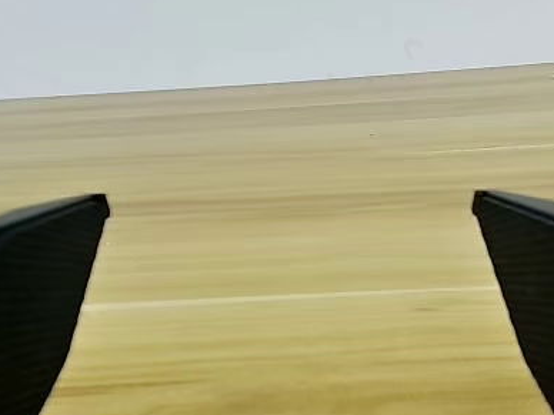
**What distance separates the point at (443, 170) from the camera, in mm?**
334 mm

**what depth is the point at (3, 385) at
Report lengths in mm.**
65 mm

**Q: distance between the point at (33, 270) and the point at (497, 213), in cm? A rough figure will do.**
9 cm

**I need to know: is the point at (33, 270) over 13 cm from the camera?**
No

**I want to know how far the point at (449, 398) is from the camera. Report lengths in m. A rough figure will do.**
0.15 m

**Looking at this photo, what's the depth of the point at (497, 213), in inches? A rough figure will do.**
4 in

